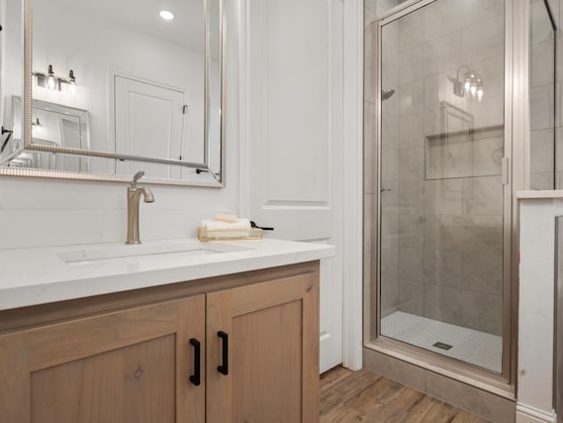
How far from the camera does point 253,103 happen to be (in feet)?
5.02

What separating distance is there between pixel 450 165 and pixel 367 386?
4.22 feet

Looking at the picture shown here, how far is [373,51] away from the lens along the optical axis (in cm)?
199

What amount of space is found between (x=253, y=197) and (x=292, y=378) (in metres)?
0.82

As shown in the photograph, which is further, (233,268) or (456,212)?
(456,212)

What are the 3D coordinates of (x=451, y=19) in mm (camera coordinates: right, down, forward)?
(922, -1040, 1775)

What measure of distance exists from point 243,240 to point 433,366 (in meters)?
1.25

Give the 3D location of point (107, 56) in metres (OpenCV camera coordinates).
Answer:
(-0.60, -0.53, 1.13)

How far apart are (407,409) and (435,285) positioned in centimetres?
71

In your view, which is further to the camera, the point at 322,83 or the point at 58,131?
the point at 322,83

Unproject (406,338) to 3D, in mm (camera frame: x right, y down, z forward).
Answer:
(724, 737, 1903)

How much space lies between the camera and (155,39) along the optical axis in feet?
4.09

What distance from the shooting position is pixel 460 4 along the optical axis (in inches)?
68.4

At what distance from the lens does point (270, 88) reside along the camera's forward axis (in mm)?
1600

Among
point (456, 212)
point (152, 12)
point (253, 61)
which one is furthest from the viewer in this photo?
point (456, 212)

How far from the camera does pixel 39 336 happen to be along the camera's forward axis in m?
0.54

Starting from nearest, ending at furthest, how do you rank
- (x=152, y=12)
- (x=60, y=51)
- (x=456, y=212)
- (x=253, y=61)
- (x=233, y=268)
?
(x=233, y=268)
(x=60, y=51)
(x=152, y=12)
(x=253, y=61)
(x=456, y=212)

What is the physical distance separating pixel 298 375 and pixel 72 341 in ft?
2.03

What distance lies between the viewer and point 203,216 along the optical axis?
134 centimetres

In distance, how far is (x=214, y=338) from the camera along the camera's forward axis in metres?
0.74

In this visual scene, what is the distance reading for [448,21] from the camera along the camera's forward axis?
1.79 meters

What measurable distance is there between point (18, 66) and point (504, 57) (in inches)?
76.5

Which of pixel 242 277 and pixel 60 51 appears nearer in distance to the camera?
pixel 242 277
